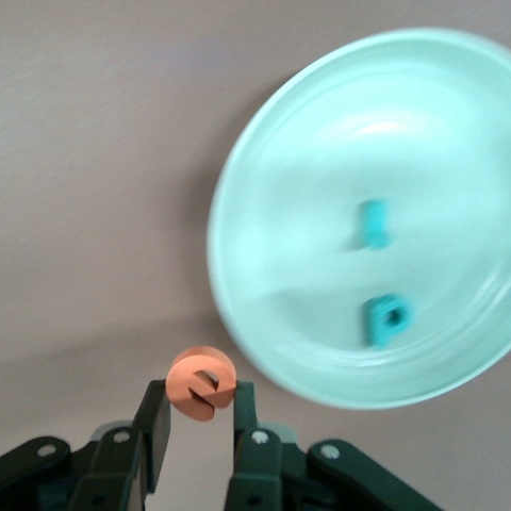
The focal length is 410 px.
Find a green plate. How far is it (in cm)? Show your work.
Pixel: (427, 125)
Edges: (388, 33), (388, 407)
Size in pixels = 407 - 33 = 374 px
Actual size ≈ 19.8 cm
Depth = focal length * actual size / size in pixels = 410 * 19.8 / 374 = 21.7 cm
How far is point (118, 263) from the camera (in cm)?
22.9
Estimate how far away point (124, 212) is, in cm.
22.2
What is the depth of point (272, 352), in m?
0.229
